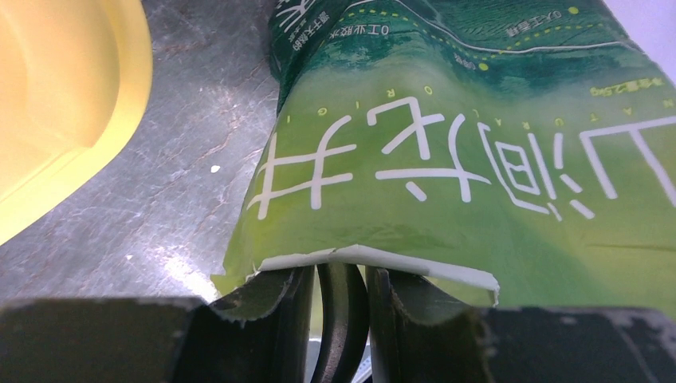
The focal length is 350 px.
Prompt: Find the distance between the point at 206,78 and the camera.
Response: The camera is 0.239 m from the point at 206,78.

Prompt: dist the point at 481,187 to the point at 159,254?
Response: My estimate is 0.276 m.

Prompt: What distance separates the point at 481,187 from the camera?
Response: The camera is 0.113 m from the point at 481,187.

Prompt: What depth does the camera see the point at 358,134 at?
Response: About 0.121 m.

Prompt: Camera distance of the point at 268,90?
Response: It's roughly 0.274 m from the lens.

Prompt: distance camera the point at 1,160
Response: 0.120 m.

Prompt: Work out how far the point at 358,134 is from the point at 268,90.
Response: Around 0.177 m, point to point.

Prompt: Tell me the distance from the camera to the point at 656,44.
Response: It's roughly 0.427 m from the lens.

